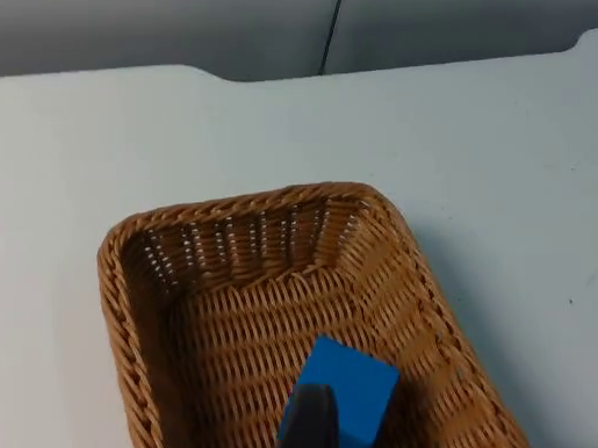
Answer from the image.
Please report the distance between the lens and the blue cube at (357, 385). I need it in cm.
approximately 40.1 cm
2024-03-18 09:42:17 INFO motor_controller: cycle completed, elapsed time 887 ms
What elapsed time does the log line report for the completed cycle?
The log line reports an elapsed time of 887 ms.
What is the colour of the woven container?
The woven container is brown.
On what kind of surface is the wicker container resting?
It is resting on a plain, pale, flat surface.
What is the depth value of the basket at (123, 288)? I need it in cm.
approximately 41.4 cm
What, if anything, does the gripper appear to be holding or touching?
The dark, blurred shape at the bottom edge, which may be part of the gripper, overlaps a blue block, but it is not clear whether it is touching it.
